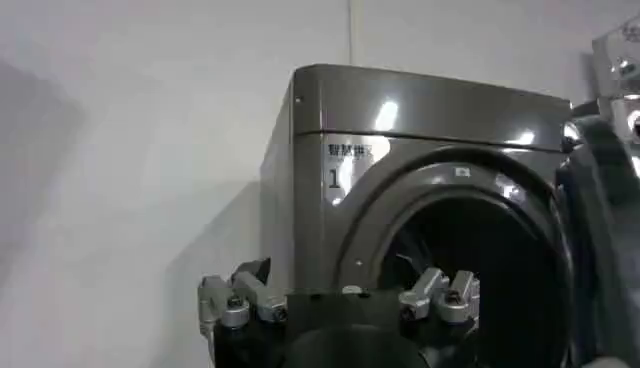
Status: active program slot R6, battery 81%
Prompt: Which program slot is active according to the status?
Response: R6

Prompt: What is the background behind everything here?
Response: A plain, pale wall

Prompt: Is it the case that the dryer at <400, 111> is closer to the camera than the surface at <158, 140>?
Response: yes

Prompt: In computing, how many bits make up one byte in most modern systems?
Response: Eight bits

Prompt: Is the surface at <90, 219> farther from the camera than the surface at <218, 65>?
Response: no

Prompt: Let me know whether the surface at <61, 328> is farther from the camera than 80 cm.
Response: yes

Prompt: Report the point-to-point distance between the surface at <158, 140> and the dryer at <400, 111>. (in cm)
Response: 100.3

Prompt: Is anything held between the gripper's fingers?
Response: No, the gripper doesn't appear to be holding anything.

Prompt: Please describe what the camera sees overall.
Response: A dark grey front-loading laundry machine stands against a pale wall, with its round door swung open to the right. The black and silver gripper is in the foreground at the bottom. Part of a shiny metallic object shows at the upper right edge.

